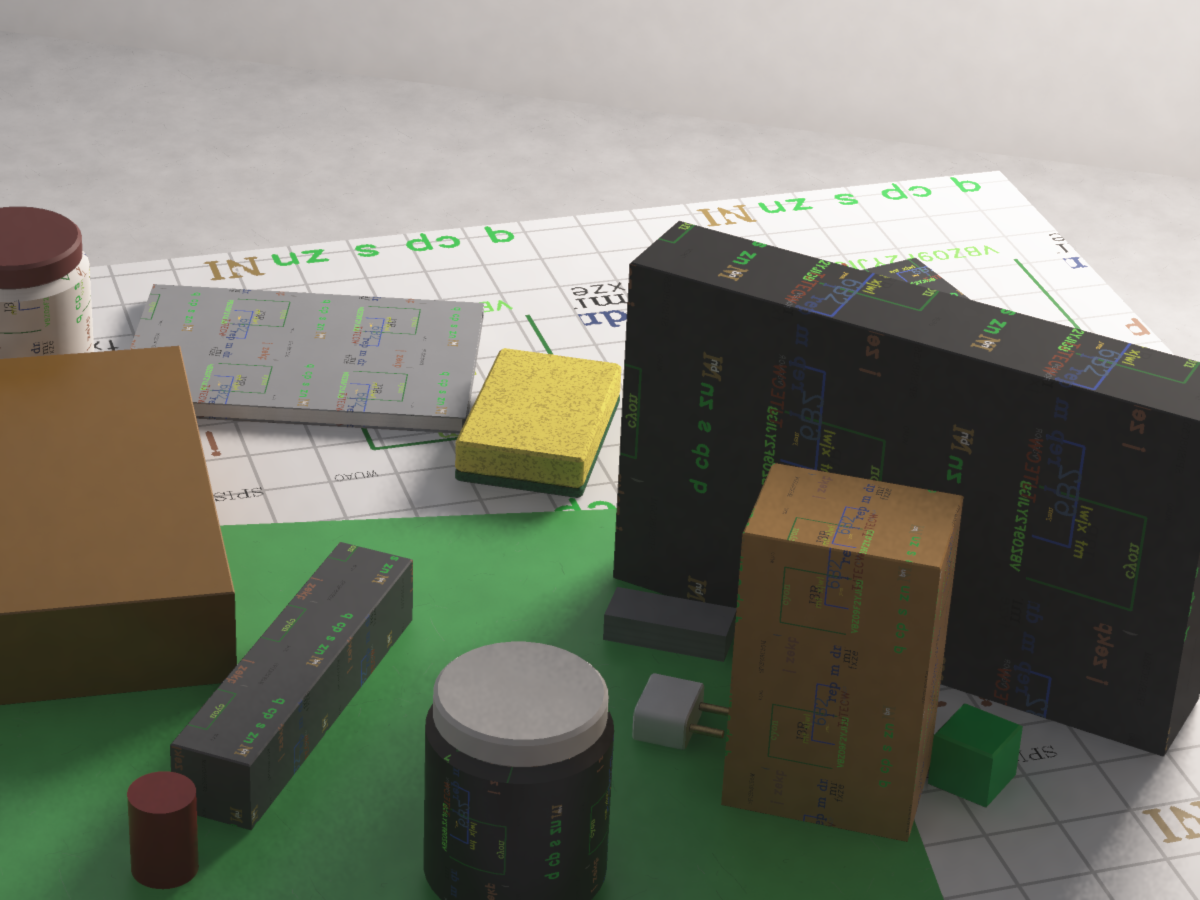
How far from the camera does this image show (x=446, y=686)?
1.322 meters

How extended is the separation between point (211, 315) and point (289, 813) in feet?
1.552

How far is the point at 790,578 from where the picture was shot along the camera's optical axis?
1352 millimetres

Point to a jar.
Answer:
[517,776]

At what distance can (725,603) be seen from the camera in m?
1.562

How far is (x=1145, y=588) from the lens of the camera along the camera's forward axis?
1.435 meters

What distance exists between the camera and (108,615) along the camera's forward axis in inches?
57.43

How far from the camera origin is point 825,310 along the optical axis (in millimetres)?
1457

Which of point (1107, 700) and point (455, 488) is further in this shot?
point (455, 488)

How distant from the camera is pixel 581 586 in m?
1.584

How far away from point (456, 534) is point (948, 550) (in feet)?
1.177

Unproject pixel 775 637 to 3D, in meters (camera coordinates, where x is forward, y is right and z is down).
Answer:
(1.370, 0.081, 0.086)

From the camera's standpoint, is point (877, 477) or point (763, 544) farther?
point (877, 477)

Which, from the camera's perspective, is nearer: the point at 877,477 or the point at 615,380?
the point at 877,477

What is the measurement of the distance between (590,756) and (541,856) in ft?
0.167

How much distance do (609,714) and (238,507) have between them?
0.369 metres

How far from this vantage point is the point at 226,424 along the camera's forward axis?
1.712m

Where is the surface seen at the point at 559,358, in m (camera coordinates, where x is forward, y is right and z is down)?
(1.741, -0.024, -0.054)
